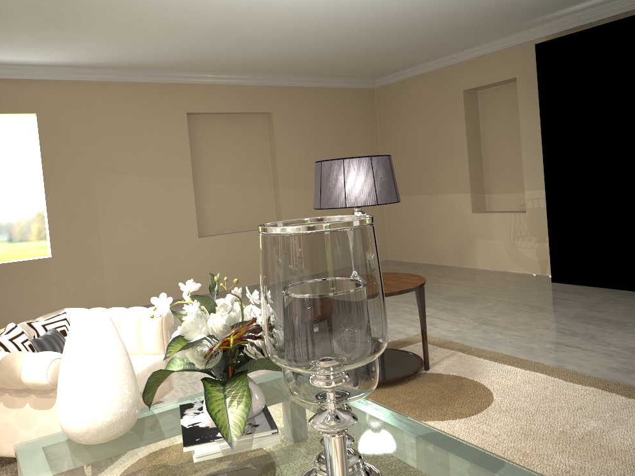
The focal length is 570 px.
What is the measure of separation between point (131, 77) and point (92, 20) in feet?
5.47

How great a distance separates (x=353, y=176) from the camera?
9.45 feet

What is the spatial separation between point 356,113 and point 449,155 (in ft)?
4.68

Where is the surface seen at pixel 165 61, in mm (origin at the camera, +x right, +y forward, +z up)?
(-1463, 5440, 1697)

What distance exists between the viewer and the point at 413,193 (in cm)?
699

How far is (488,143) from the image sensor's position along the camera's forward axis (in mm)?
6214

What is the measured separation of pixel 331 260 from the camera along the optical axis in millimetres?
1058

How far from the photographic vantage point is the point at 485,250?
615cm

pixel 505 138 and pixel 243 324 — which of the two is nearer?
pixel 243 324

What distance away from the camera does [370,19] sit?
456 cm

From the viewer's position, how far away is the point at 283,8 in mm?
4094

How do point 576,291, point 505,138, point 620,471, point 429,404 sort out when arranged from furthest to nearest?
point 505,138, point 576,291, point 429,404, point 620,471

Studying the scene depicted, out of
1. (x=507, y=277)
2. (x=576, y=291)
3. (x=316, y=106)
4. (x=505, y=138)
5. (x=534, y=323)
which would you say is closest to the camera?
(x=534, y=323)

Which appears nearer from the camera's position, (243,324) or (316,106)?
(243,324)

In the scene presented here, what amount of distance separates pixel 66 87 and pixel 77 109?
0.74 ft

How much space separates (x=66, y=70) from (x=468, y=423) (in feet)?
15.7

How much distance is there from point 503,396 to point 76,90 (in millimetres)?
4702

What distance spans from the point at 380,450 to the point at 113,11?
4.30m

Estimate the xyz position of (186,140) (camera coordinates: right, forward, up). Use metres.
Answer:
(-1.39, 6.02, 1.04)

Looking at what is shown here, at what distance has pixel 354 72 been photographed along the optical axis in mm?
6780

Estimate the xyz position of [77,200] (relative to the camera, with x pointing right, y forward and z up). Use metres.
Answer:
(-2.29, 5.47, 0.36)

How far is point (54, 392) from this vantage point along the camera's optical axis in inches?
81.5

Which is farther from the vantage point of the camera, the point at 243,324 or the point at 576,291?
the point at 576,291
